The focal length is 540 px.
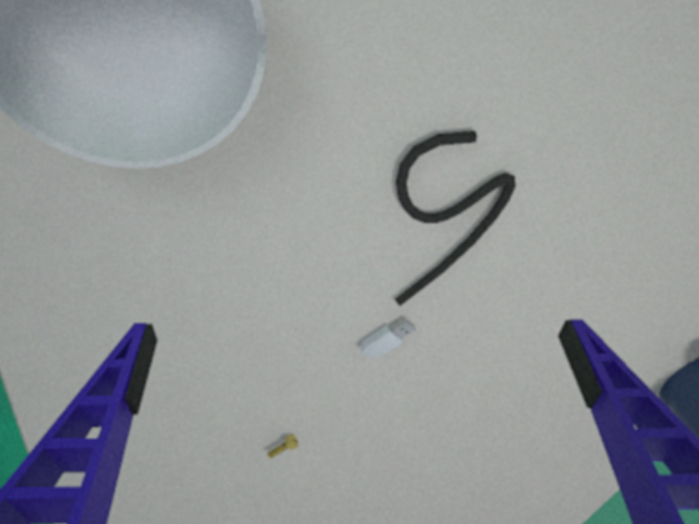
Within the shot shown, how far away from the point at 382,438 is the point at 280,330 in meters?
0.177

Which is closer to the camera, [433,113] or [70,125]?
[70,125]

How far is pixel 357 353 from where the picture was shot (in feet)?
1.208

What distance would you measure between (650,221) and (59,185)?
33.7 centimetres

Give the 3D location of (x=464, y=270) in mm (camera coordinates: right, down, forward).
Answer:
(71, 5, 336)

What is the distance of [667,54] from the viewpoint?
26.4cm

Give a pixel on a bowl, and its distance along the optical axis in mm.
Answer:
[117, 61], 204 mm

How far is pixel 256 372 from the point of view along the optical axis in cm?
35.7

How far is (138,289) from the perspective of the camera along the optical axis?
28.7cm

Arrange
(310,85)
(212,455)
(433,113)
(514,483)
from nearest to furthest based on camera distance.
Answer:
(310,85) → (433,113) → (212,455) → (514,483)

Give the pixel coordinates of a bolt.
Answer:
(282, 447)

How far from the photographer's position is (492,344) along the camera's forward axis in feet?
1.305

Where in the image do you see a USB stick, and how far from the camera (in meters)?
(387,338), 0.352 meters

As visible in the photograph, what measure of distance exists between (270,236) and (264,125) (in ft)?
0.210

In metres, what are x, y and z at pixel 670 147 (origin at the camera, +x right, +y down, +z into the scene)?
(0.180, -0.064, 0.306)

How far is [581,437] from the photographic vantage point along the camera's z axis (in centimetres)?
54.6

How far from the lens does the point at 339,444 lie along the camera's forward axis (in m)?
0.447

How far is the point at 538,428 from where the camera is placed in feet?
1.674

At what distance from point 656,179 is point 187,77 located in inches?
10.59

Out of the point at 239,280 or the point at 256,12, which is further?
the point at 239,280
